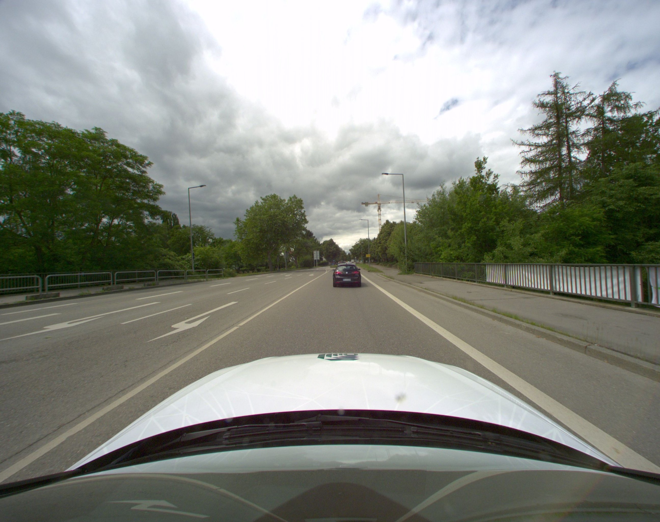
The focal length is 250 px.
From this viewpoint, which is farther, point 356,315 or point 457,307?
point 457,307

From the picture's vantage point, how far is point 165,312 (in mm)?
8138

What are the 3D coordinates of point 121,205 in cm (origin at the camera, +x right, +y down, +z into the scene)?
(-1711, -430, 1982)

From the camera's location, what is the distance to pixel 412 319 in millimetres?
6393

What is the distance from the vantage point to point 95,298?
38.6 feet

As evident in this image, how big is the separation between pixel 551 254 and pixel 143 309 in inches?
780

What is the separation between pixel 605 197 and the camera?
1397 centimetres

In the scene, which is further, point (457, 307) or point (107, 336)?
point (457, 307)

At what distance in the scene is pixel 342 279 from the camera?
555 inches

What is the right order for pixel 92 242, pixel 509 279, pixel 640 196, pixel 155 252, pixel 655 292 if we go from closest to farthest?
pixel 655 292, pixel 509 279, pixel 640 196, pixel 92 242, pixel 155 252

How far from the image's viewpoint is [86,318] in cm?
733

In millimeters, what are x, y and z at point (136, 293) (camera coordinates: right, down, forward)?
(-11166, 1871, 13908)

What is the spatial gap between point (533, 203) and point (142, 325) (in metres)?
25.2

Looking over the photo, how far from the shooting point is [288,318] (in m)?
6.86

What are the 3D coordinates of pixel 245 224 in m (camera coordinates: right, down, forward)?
(-14.87, -5.75, 41.38)

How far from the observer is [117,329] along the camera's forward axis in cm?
593

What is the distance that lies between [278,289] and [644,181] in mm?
21322

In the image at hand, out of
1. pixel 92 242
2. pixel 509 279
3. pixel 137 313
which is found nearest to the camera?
pixel 137 313

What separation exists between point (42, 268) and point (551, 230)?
102ft

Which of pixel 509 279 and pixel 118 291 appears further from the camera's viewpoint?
pixel 118 291

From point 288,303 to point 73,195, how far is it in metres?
15.2

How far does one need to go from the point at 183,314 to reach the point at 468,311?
8508 millimetres

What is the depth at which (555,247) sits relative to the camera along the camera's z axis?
13154 mm
